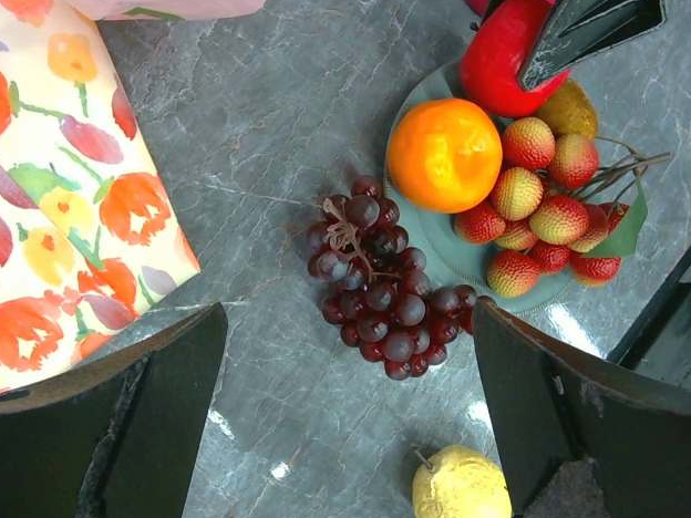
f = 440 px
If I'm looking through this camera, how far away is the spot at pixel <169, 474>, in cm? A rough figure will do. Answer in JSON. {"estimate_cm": 10}
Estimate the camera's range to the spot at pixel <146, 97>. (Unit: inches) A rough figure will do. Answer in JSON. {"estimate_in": 11}
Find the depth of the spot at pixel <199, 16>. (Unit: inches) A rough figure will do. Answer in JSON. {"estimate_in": 9}
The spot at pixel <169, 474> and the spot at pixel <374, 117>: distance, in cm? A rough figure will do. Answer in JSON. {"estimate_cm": 30}
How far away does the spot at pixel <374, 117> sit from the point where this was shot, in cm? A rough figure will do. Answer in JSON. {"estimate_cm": 34}
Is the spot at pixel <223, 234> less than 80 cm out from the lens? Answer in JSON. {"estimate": true}
